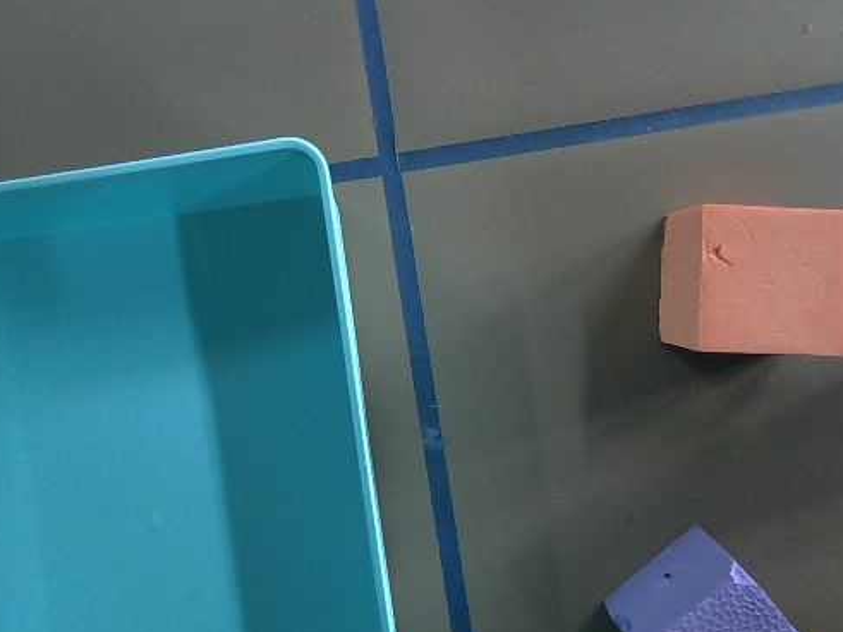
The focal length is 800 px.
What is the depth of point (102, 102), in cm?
39.7
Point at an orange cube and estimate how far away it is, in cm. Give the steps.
Location: (758, 279)
Endpoints: (755, 353), (762, 206)
Size in pixels = sqrt((762 - 755)^2 + (353 - 206)^2) = 147 px
Actual size ≈ 6.0 cm
Depth = focal length * actual size / size in pixels = 800 * 6.0 / 147 = 32.7 cm
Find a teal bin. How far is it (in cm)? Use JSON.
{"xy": [105, 481], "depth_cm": 39.7}
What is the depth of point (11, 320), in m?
0.399
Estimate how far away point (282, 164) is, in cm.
31.8
